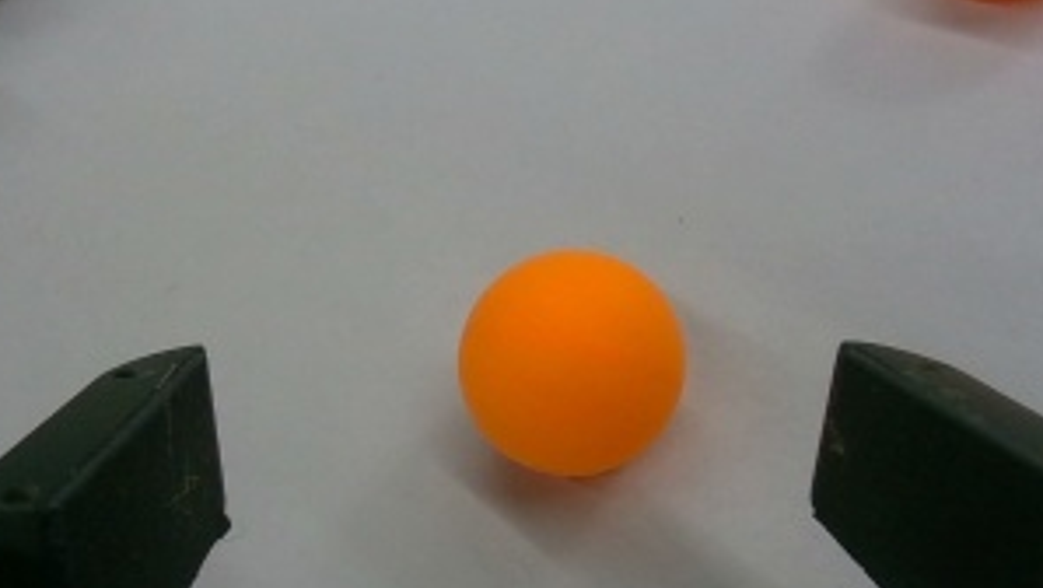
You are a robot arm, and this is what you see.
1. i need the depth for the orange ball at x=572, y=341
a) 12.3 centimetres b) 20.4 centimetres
a)
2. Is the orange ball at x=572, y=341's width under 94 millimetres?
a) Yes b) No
a)
